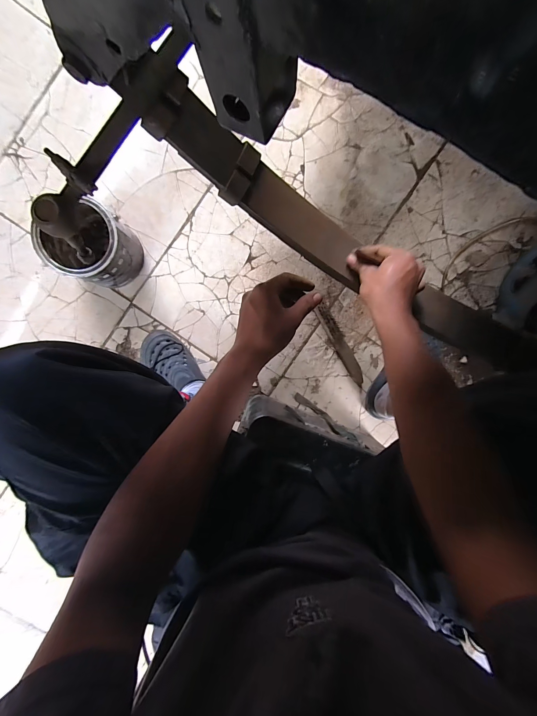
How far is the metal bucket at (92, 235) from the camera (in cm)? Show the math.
Edge pixels: (30, 224), (144, 256)
True size across the view ≈ 24.9 cm
Size in pixels = √((144 - 30)² + (256 - 224)²) = 118 px
Focal length ≈ 300 px
Depth = focal length · true size / size in pixels = 300 · 24.9 / 118 = 63.3 cm
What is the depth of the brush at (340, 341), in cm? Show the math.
Edge pixels: (318, 306), (362, 385)
True size across the view ≈ 23.0 cm
Size in pixels = √((362 - 318)² + (385 - 306)²) = 90 px
Depth = focal length · true size / size in pixels = 300 · 23.0 / 90 = 76.7 cm
